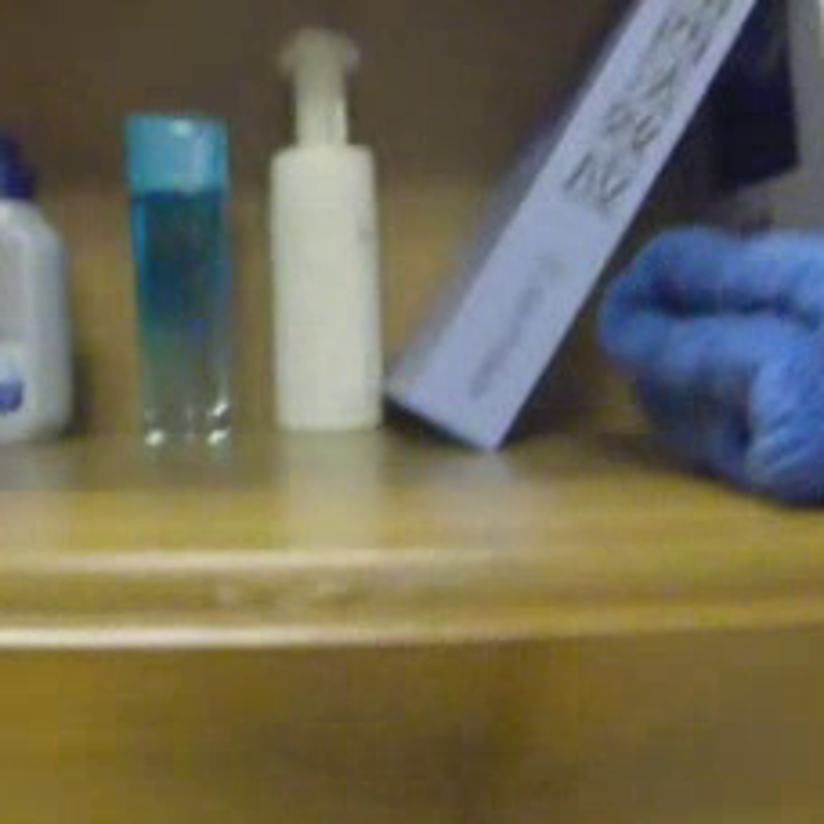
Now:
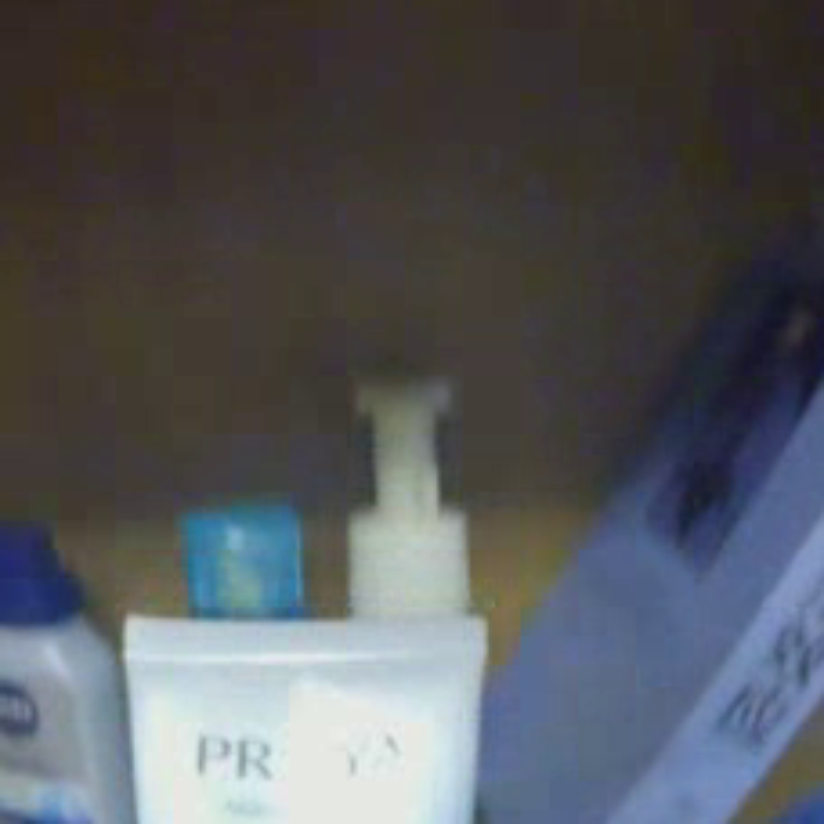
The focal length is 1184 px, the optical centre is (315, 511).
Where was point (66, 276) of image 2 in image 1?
[54, 3]
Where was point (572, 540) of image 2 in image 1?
[473, 206]
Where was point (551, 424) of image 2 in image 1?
[451, 122]
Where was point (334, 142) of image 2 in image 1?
out of view
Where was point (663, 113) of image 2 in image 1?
out of view
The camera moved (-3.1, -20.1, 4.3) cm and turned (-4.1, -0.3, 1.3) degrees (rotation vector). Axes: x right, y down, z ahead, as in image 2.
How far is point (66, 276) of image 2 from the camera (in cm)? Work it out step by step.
Match in image 1: (54, 3)
Lens distortion: too large to triangulate
Estimated depth ≈ 42.9 cm
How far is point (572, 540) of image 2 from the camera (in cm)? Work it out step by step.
Match in image 1: (473, 206)
Lens distortion: too large to triangulate
Estimated depth ≈ 45.2 cm
